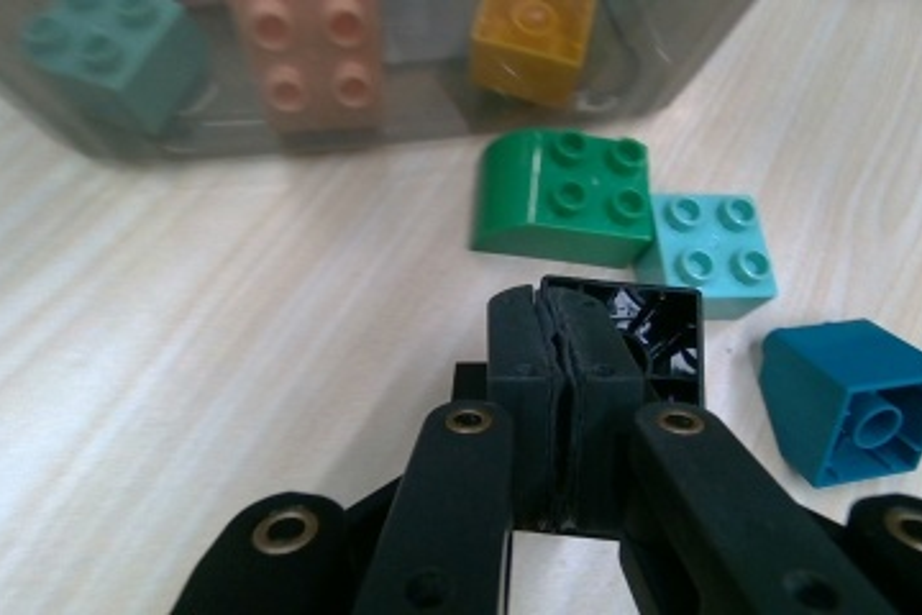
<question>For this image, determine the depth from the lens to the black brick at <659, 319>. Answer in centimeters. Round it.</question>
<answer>Somewhere near 12 centimeters.</answer>
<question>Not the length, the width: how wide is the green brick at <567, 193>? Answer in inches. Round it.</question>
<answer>I'd say 2 inches.</answer>
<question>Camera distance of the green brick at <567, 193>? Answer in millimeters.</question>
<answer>Around 151 millimeters.</answer>
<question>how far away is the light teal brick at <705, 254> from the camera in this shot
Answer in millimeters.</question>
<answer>I'd estimate 147 millimeters.</answer>
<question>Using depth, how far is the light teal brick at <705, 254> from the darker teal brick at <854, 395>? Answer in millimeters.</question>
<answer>My estimate is 50 millimeters.</answer>
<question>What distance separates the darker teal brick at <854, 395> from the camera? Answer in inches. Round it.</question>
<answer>Maybe 5 inches.</answer>
